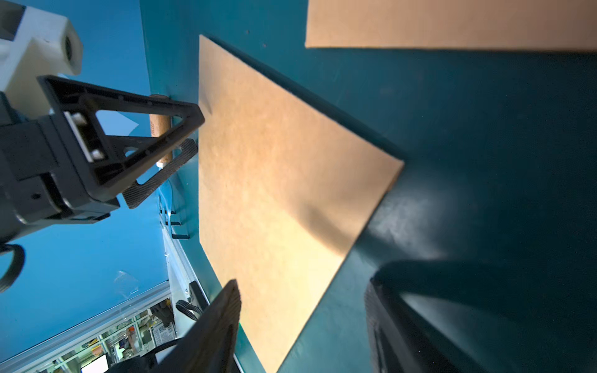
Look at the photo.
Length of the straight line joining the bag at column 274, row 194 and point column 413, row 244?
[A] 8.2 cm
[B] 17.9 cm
A
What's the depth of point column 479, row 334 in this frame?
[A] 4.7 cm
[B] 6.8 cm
B
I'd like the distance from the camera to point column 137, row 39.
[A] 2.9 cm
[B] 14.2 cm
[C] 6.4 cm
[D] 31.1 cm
D
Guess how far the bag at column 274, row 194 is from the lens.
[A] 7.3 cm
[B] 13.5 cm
B
